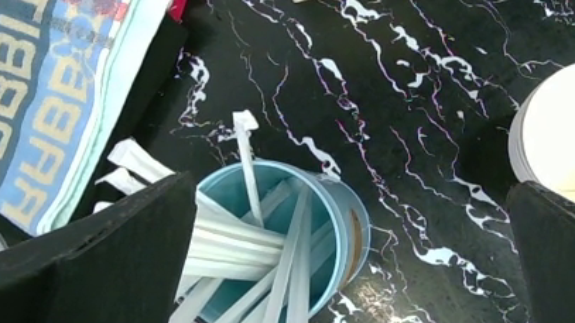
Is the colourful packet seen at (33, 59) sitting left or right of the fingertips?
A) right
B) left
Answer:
B
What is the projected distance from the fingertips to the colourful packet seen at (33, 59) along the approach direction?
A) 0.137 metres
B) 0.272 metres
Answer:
B
